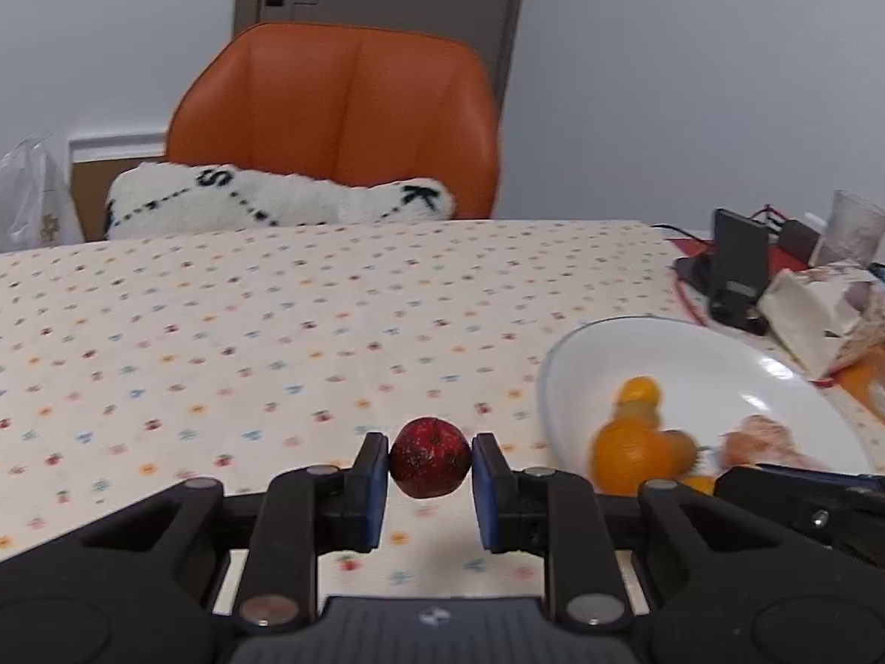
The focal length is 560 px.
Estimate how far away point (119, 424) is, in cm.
24.7
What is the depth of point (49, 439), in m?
0.226
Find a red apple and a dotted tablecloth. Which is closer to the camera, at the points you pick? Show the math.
Red apple: at (430, 456), depth ≈ 14.1 cm
Dotted tablecloth: at (138, 338), depth ≈ 30.8 cm
Comparison: 14.1 < 30.8
Closer: red apple
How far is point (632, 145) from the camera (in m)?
1.256
